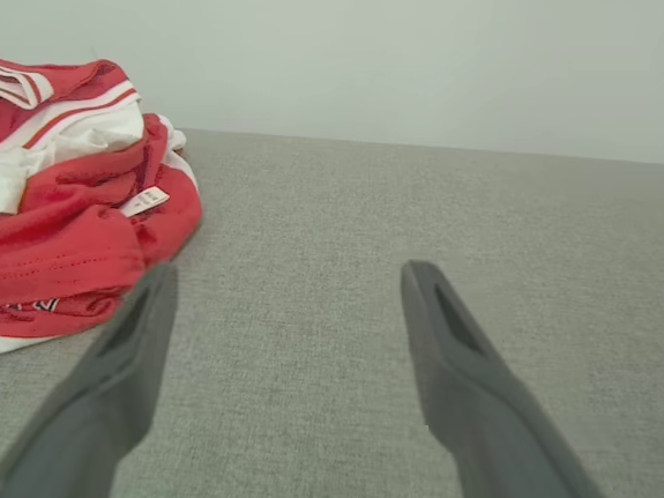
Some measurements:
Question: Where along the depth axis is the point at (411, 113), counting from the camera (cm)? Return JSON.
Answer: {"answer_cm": 60.9}

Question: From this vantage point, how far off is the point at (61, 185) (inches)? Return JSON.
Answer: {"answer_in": 10.1}

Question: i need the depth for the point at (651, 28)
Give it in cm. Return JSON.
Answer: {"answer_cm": 55.7}

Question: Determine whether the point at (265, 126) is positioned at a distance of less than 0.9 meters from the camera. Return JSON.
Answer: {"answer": true}

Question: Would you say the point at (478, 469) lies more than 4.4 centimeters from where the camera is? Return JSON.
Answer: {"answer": true}

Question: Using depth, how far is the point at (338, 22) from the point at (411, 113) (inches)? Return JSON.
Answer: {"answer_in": 4.8}

